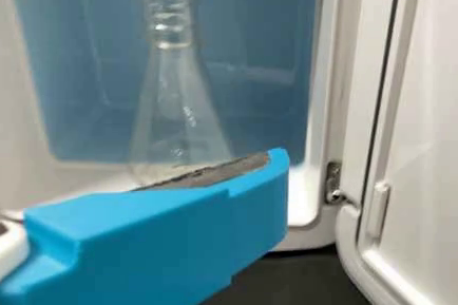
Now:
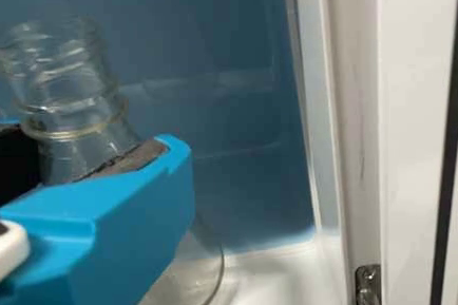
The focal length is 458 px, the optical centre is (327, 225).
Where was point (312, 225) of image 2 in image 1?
[305, 162]
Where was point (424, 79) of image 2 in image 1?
[376, 45]
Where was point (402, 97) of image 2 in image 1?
[366, 55]
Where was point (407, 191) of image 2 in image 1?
[362, 107]
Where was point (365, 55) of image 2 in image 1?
[353, 34]
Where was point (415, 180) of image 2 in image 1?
[366, 100]
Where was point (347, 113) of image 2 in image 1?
[339, 64]
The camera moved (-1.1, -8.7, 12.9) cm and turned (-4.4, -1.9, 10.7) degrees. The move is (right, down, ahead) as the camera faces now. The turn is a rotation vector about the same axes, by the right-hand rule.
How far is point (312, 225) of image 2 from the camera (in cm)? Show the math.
In image 1: (305, 162)
Lens distortion: small
Corrected for the turn = (305, 162) rotated by (4.4, 1.9, -10.7) degrees = (305, 130)
Disparity in y = 130 - 225 = -95 px
Pixels from centre = 130 - 225 = -95 px
Depth = (focal length × move down - pixels from centre × move ahead) / disparity = (458 × (-8.7) - (-95) × 12.9) / (-95) = (-3984.6 - (-1225.5)) / (-95) = -2759.1 / (-95) = 29.0 cm
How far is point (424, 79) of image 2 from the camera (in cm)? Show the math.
In image 1: (376, 45)
Lens distortion: small
Corrected for the turn = (376, 45) rotated by (4.4, 1.9, -10.7) degrees = (354, -5)
Disparity in y = -5 - 79 = -84 px
Pixels from centre = -5 - 225 = -230 px
Depth = (focal length × move down - pixels from centre × move ahead) / disparity = (458 × (-8.7) - (-230) × 12.9) / (-84) = (-3984.6 - (-2967)) / (-84) = -1017.6 / (-84) = 12.1 cm
